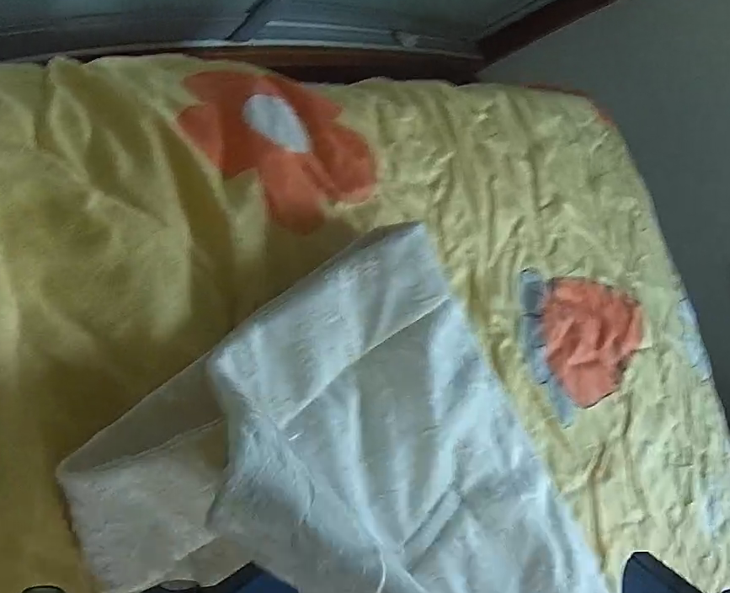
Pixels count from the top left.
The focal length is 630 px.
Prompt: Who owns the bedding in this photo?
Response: Can't tell from the photo.

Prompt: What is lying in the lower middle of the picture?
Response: It is a folded piece of white fabric.

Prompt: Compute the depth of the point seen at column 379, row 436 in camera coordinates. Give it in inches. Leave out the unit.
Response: 8.1

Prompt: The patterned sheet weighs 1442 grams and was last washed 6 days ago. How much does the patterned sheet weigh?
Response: The patterned sheet weighs 1442 grams.

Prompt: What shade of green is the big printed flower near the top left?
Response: It's not green; it's orange.

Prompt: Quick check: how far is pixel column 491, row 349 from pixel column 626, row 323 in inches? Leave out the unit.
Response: 8.2

